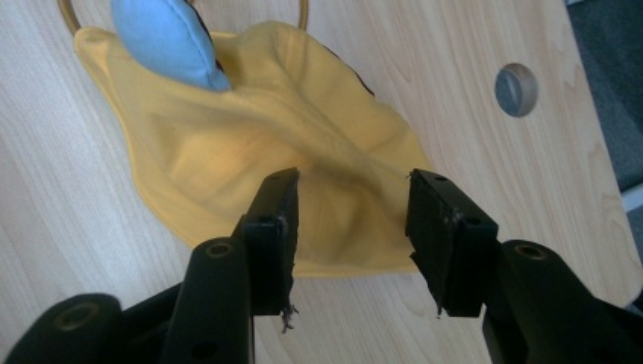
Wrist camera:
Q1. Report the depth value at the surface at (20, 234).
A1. 20.1 centimeters

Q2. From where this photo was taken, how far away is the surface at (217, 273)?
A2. 6.3 centimeters

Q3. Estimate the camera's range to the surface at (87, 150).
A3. 21.0 centimeters

